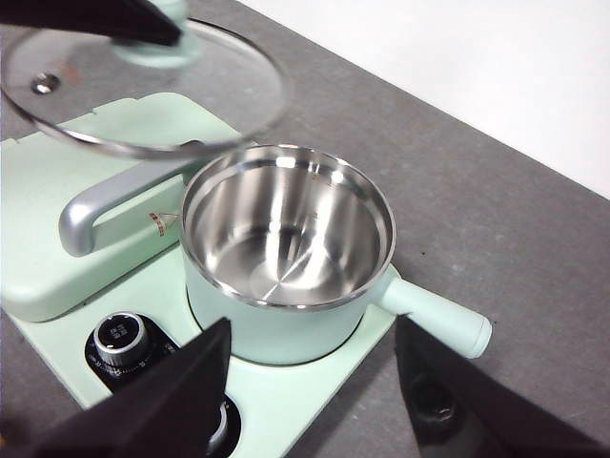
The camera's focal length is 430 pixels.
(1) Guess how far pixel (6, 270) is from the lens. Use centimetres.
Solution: 30.7 centimetres
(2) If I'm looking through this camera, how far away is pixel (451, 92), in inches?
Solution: 27.1 inches
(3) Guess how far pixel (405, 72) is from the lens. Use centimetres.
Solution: 72.4 centimetres
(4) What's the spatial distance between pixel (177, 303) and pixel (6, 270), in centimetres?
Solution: 12.0 centimetres
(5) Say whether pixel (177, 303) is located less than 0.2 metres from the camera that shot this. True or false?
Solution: false
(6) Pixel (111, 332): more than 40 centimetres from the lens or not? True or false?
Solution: false
